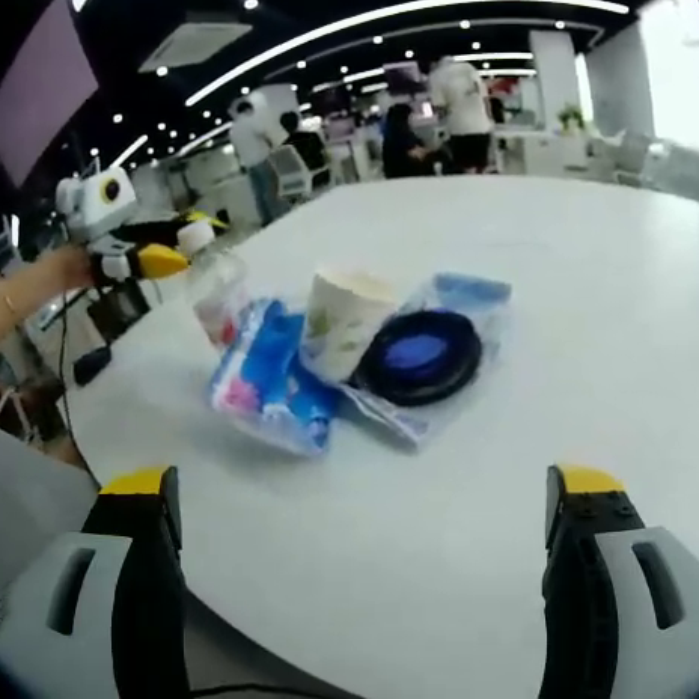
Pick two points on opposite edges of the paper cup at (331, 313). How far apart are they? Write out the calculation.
Physical size ≈ 5.9 cm
Edges: (309, 298), (370, 341)
Apparent size = sqrt((370 - 309)^2 + (341 - 298)^2) = 75 px
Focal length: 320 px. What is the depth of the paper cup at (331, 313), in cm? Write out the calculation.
Distance from the camera = focal length * physical size / apparent size = 320 * 5.9 / 75 = 25.2 cm
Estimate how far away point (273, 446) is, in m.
0.255
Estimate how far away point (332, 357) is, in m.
0.254
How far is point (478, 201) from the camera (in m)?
0.681
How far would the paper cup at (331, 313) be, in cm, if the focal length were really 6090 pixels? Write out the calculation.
Distance from the camera = focal length * physical size / apparent size = 6090 * 5.9 / 75 = 479.1 cm
